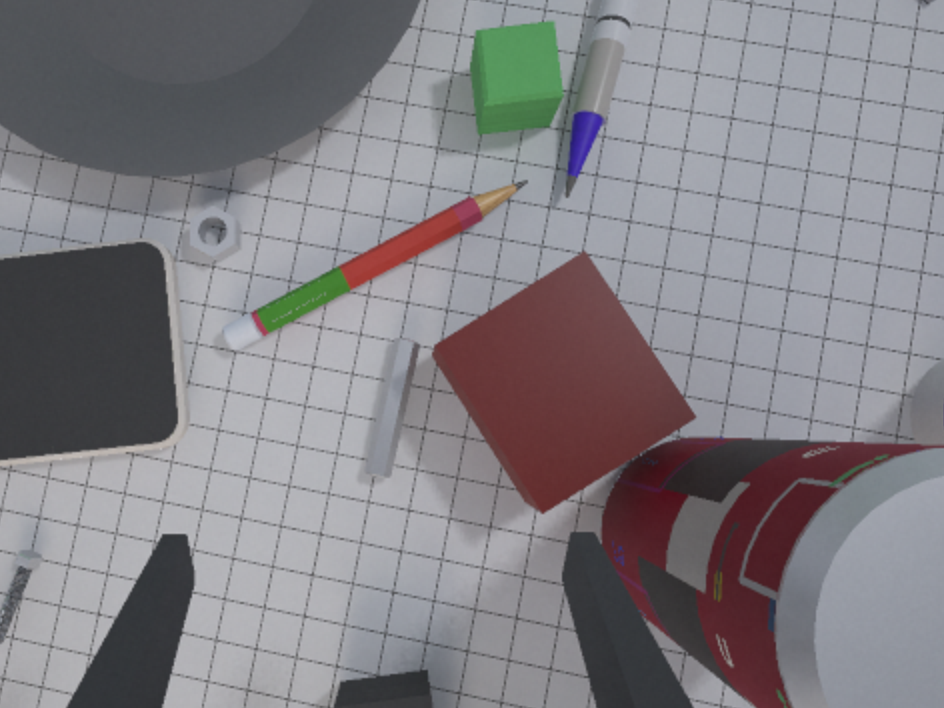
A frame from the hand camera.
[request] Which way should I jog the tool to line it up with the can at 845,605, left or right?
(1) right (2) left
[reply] (1)
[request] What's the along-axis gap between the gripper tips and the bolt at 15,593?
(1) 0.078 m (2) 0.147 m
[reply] (1)
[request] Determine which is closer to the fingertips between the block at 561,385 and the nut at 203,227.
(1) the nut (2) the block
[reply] (2)
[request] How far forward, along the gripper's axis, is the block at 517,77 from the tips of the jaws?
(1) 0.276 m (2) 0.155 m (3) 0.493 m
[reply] (2)
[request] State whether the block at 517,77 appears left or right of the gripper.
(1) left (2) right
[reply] (2)
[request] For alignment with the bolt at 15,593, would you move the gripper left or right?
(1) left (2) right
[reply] (1)
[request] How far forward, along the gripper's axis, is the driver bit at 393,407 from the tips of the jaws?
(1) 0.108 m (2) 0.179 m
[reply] (1)
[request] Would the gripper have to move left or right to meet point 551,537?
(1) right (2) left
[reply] (1)
